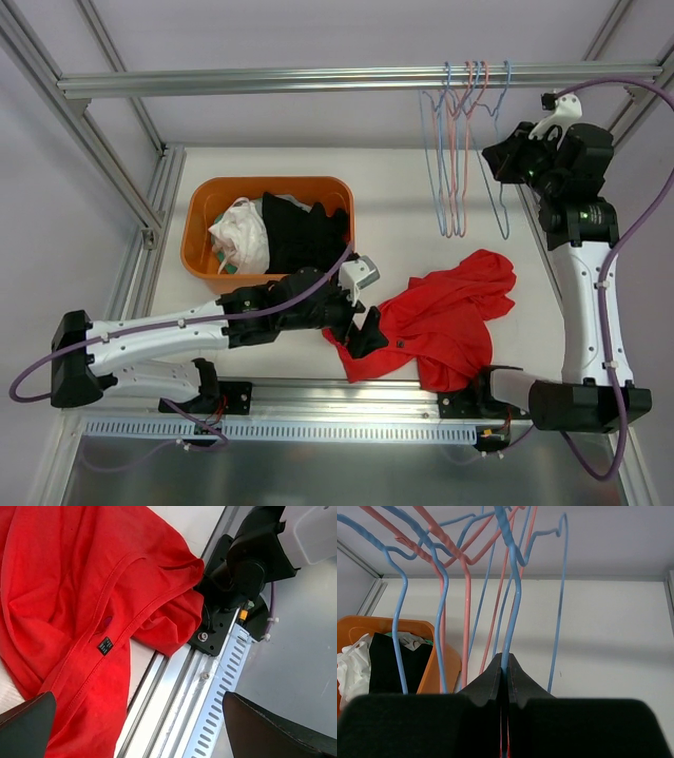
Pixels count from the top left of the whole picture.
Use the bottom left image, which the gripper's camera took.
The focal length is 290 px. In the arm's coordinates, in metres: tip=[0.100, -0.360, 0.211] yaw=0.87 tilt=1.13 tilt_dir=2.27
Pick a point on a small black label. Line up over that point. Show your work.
Small black label: pixel (104, 645)
Spot straight below the gripper: (87, 713)
Offset right in the image ≈ 0.012 m
Offset up in the image ≈ 0.071 m
Image right, in the arm's axes = (cos(yaw), sin(yaw)) = (cos(0.87), sin(0.87)) = (0.645, 0.764)
Image up, in the arm's axes = (-sin(yaw), cos(yaw)) = (-0.764, 0.645)
Move = offset right × image right + offset up × image up = 0.012 × (0.645, 0.764) + 0.071 × (-0.764, 0.645) = (-0.047, 0.055) m
Goal = tip + move = (0.100, -0.360) + (-0.047, 0.055) = (0.053, -0.305) m
Distance to move = √((-0.047)² + 0.055²) = 0.072 m
Lined up already (within 0.02 m)? 0.072 ≥ 0.02, so no
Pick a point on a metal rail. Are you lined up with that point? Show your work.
Metal rail: pixel (184, 727)
Spot straight below the gripper: (87, 713)
Offset right in the image ≈ 0.132 m
Offset up in the image ≈ -0.014 m
Image right, in the arm's axes = (cos(yaw), sin(yaw)) = (cos(0.87), sin(0.87)) = (0.645, 0.764)
Image up, in the arm's axes = (-sin(yaw), cos(yaw)) = (-0.764, 0.645)
Move = offset right × image right + offset up × image up = 0.132 × (0.645, 0.764) + (-0.014) × (-0.764, 0.645) = (0.096, 0.092) m
Goal = tip + move = (0.100, -0.360) + (0.096, 0.092) = (0.196, -0.268) m
Distance to move = √(0.096² + 0.092²) = 0.133 m
Lined up (within 0.02 m)? 0.133 ≥ 0.02, so no
